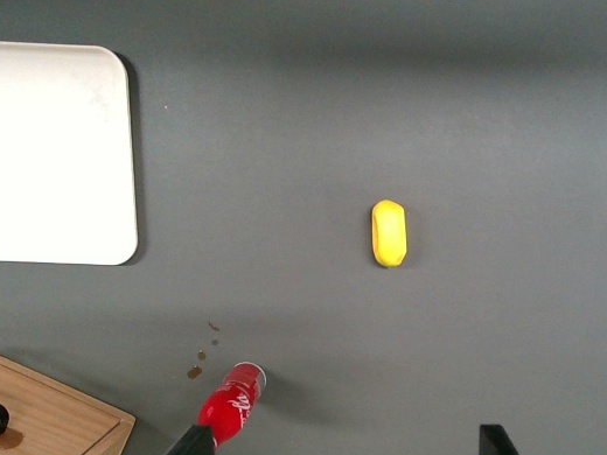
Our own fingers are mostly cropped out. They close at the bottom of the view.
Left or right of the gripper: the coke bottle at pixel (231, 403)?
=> left
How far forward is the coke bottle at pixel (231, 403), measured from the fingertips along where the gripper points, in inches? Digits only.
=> 13.6
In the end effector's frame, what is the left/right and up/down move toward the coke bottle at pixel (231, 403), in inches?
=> 5.9 to the left; 5.3 down
